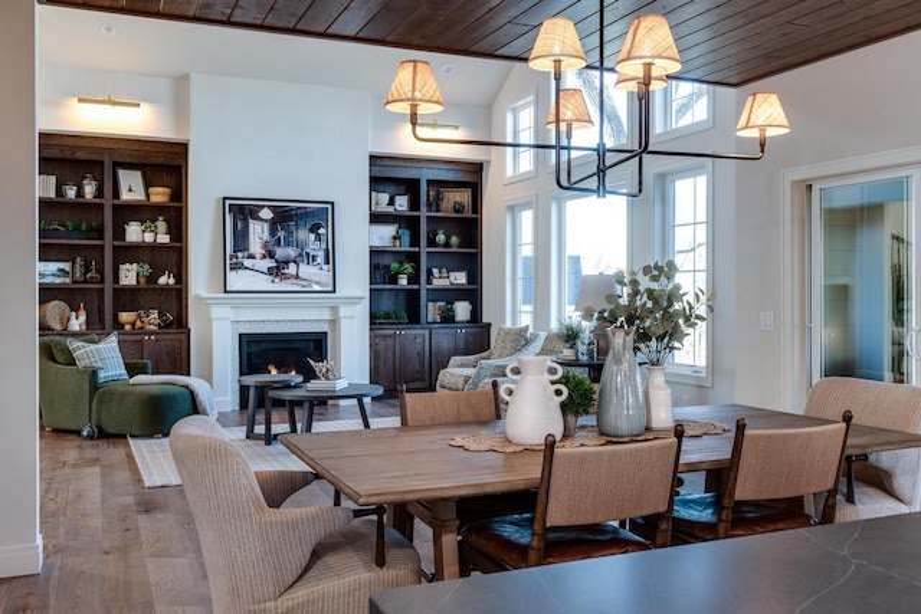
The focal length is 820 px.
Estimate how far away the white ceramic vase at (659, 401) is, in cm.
291.2
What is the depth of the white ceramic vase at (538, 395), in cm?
260.2
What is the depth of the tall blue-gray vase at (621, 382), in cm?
268.6
